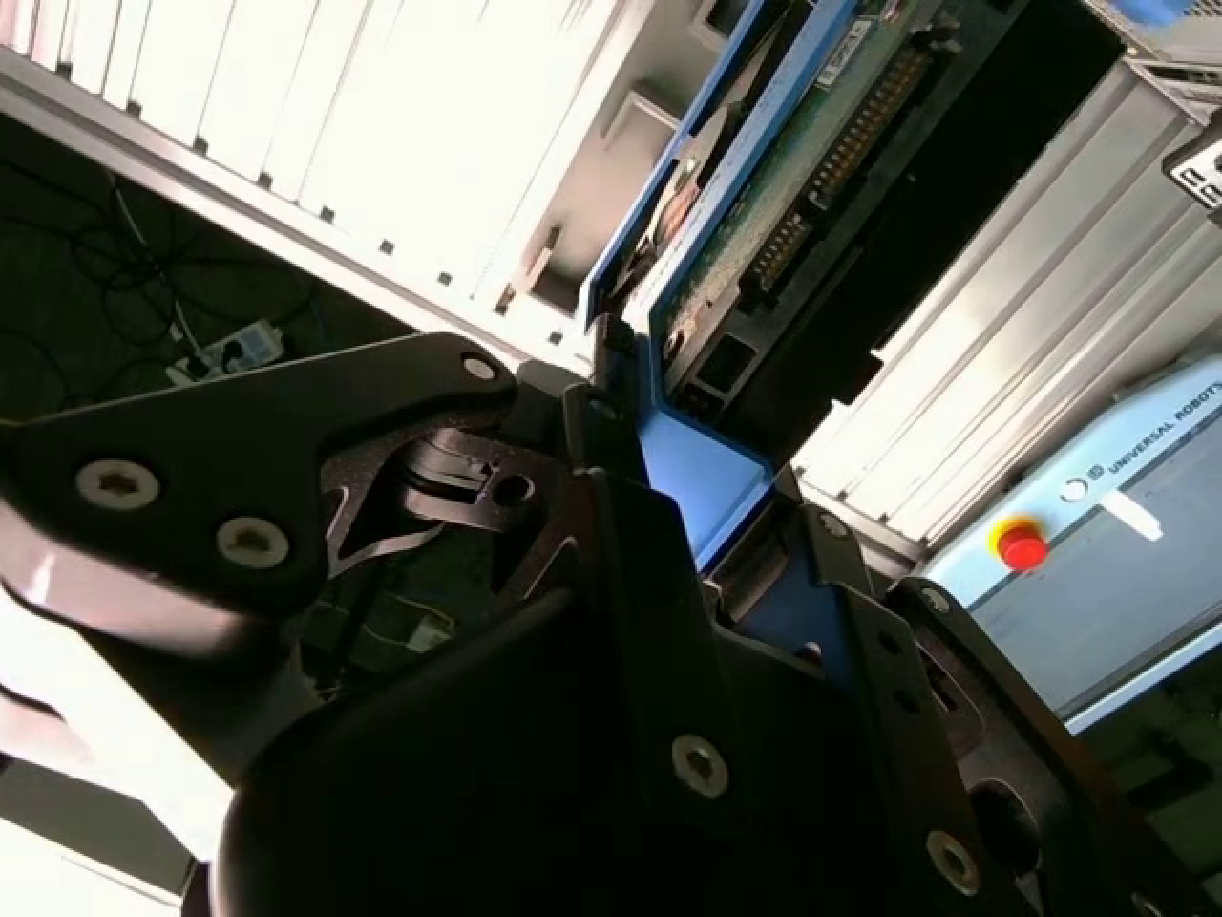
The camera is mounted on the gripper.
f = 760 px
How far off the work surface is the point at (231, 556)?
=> 16.3 inches
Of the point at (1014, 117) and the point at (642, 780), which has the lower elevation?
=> the point at (1014, 117)
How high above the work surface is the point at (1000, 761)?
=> 15.6 inches
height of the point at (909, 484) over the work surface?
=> 0.0 inches
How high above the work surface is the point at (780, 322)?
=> 13.5 inches
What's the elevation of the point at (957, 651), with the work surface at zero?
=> 15.0 inches
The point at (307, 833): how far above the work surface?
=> 17.1 inches
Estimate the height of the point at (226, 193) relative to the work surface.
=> 0.0 inches
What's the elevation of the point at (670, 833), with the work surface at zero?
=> 16.9 inches
